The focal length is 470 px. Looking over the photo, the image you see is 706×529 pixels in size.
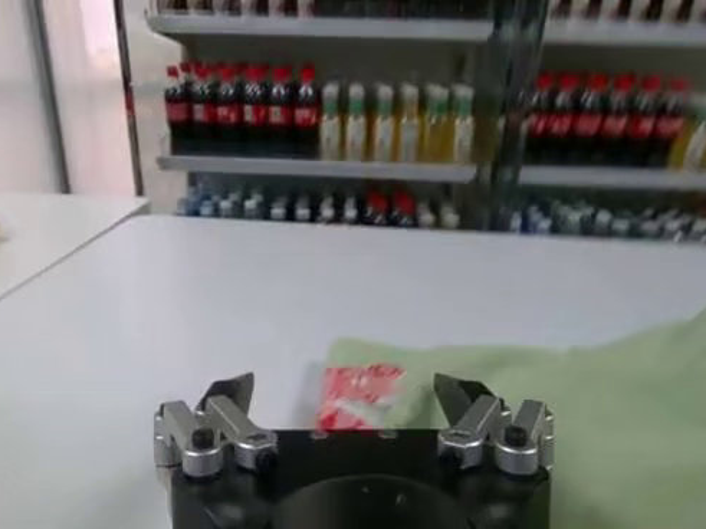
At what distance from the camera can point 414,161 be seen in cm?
134.0

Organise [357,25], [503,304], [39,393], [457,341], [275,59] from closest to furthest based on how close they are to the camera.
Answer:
[39,393] → [457,341] → [503,304] → [357,25] → [275,59]

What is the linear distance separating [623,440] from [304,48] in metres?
1.51

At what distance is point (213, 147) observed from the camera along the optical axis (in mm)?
1315

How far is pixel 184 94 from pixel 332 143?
1.405 ft

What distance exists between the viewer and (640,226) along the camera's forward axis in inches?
56.11

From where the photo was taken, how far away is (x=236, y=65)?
51.96 inches

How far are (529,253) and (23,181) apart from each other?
2.12 metres

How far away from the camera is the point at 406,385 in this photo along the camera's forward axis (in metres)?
0.28

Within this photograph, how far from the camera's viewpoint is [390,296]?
0.40m

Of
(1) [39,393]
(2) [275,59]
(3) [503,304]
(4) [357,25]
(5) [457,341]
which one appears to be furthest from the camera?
(2) [275,59]

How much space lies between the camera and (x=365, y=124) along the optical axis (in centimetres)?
131.7

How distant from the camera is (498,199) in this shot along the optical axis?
128.1cm

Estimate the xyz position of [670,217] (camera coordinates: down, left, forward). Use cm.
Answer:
(-14.0, -95.0, 147.9)

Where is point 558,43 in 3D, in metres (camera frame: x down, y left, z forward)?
(-0.670, -0.621, 1.474)

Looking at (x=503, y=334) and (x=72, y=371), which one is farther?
(x=503, y=334)

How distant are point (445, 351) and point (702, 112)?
1394mm

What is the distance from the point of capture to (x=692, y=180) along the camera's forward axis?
1381 millimetres

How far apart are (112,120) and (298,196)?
3.348 feet

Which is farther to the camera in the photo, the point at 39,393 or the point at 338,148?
the point at 338,148

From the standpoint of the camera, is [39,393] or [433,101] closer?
[39,393]

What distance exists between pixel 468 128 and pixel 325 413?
3.909 ft

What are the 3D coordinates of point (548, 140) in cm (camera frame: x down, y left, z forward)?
(-34.3, -53.7, 134.1)
